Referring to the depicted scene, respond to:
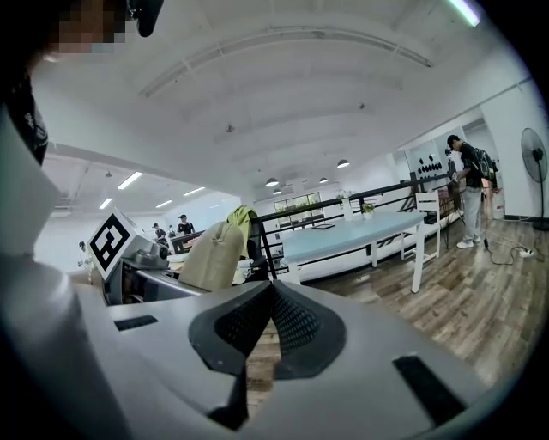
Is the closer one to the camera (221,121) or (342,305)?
(342,305)

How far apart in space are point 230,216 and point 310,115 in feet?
12.670

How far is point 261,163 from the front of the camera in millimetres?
5359

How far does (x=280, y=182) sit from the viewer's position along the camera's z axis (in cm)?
690.6

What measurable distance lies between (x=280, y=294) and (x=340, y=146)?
6.437m

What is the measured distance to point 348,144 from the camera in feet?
15.730

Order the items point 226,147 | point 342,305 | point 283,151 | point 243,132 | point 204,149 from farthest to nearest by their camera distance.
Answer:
point 283,151, point 226,147, point 243,132, point 204,149, point 342,305

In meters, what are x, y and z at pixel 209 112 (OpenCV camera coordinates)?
(-1.467, -2.362, 2.299)

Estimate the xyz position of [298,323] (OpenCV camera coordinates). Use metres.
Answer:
(0.015, 0.068, 0.068)

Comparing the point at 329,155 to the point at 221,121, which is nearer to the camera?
the point at 221,121

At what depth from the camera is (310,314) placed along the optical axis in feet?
0.197

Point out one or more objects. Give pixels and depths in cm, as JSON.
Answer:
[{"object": "table", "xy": [352, 231], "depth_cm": 88.0}]

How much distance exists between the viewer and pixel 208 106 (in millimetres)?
2126

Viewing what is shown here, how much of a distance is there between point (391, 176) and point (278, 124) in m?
4.259

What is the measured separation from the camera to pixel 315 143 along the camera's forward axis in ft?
15.471

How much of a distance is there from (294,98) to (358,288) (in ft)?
13.134

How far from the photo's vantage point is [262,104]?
8.453 ft

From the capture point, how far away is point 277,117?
3155 mm
